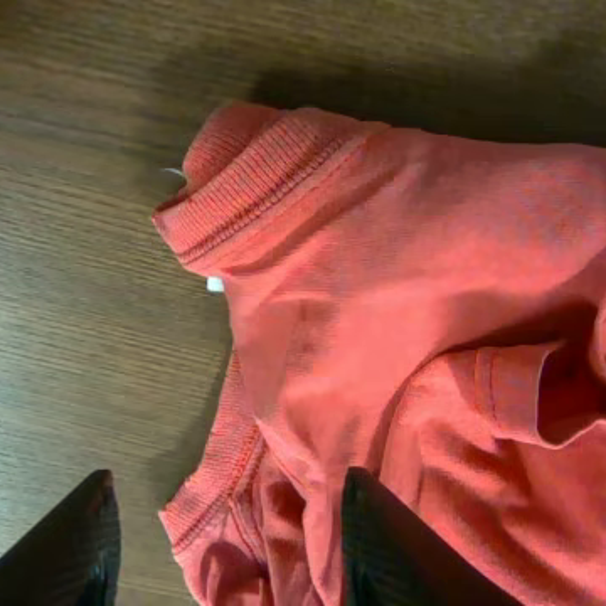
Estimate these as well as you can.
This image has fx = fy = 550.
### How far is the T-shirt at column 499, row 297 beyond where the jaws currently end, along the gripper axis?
Around 6.3 cm forward.

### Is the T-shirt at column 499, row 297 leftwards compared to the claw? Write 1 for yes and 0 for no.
0

